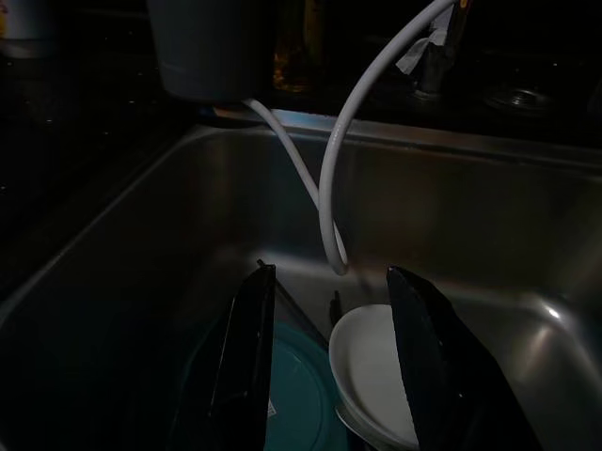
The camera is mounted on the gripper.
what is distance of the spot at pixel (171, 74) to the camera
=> 402 millimetres
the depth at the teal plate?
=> 371 millimetres
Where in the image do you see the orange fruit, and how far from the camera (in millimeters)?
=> I don't see any orange fruit in this image.
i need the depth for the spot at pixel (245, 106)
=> 433 millimetres
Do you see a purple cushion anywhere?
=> No
